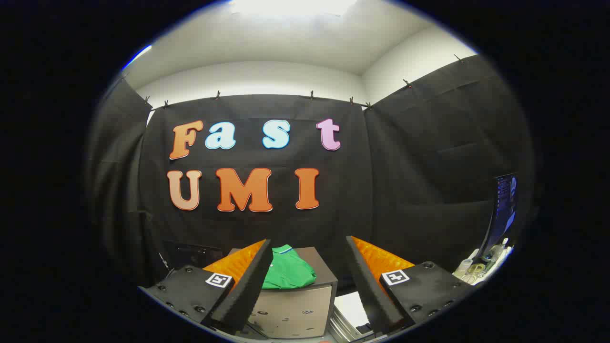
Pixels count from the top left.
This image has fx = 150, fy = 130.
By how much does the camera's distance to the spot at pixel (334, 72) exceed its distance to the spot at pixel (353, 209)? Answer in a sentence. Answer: It's 0.38 m farther away.
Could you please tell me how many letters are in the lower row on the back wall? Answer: There are three letters in the lower row.
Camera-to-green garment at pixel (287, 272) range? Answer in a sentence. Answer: That's 0.41 m.
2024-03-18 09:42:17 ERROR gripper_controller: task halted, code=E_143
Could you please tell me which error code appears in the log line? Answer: The error code in the log line is E_143.
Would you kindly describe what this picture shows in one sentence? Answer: A fisheye view shows two gripper fingers with orange parts in front of a small cabinet with a green cloth item on it, with colourful letters on a dark curtain behind.
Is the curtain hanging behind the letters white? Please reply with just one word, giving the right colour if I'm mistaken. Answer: Black
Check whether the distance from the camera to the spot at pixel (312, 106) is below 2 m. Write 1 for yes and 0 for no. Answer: 1
